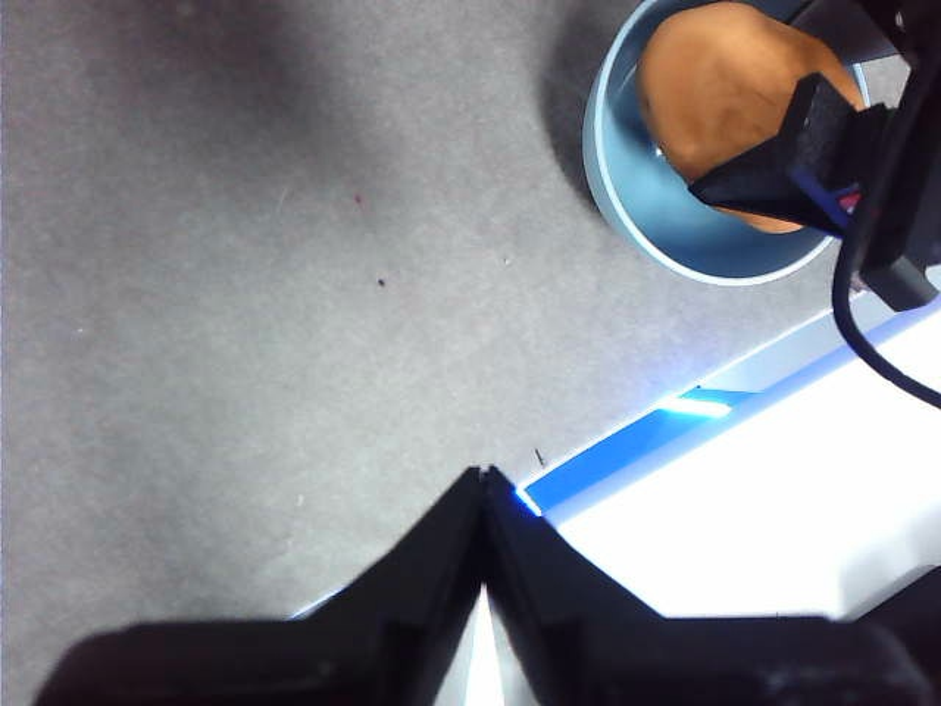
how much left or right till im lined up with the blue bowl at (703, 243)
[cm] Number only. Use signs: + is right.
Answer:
9.8
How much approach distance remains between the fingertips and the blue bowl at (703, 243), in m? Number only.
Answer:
0.191
